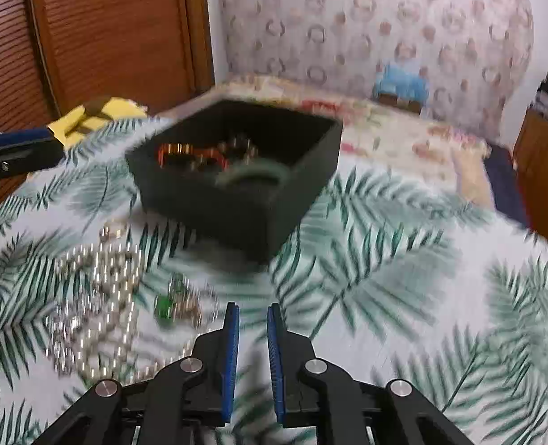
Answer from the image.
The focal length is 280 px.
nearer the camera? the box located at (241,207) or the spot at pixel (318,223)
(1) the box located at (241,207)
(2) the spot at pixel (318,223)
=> (1)
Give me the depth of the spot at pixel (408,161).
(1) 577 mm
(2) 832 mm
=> (2)
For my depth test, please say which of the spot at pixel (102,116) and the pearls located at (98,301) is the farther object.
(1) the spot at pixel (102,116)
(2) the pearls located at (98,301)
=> (1)
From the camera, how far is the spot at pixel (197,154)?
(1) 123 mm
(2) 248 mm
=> (2)
